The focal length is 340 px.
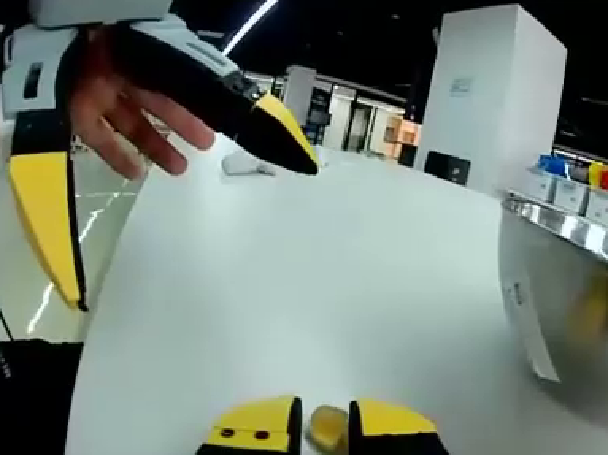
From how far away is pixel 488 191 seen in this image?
2.505 meters

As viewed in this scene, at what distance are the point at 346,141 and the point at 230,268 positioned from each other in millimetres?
5744

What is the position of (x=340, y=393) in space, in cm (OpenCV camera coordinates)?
(1.5, 7.3, 13.4)

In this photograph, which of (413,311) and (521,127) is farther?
(521,127)

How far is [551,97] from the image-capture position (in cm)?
250.8

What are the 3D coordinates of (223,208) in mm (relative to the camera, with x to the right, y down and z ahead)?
(-91, -22, 370)

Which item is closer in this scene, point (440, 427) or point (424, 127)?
point (440, 427)

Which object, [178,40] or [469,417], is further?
[178,40]

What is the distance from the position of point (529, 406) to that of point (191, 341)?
0.589ft

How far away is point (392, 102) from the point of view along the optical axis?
534.5cm

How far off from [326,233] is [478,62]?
3.175 metres

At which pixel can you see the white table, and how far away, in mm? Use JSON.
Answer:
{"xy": [357, 284], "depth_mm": 247}

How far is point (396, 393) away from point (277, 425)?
0.253 feet

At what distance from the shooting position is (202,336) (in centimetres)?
15.5

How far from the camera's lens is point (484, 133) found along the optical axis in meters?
2.546

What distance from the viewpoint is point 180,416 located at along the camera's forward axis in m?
0.106

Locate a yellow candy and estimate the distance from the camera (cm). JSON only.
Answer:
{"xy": [324, 428], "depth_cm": 10.8}

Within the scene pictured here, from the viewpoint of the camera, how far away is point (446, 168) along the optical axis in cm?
269.2

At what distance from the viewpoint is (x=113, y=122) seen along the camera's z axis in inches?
7.36
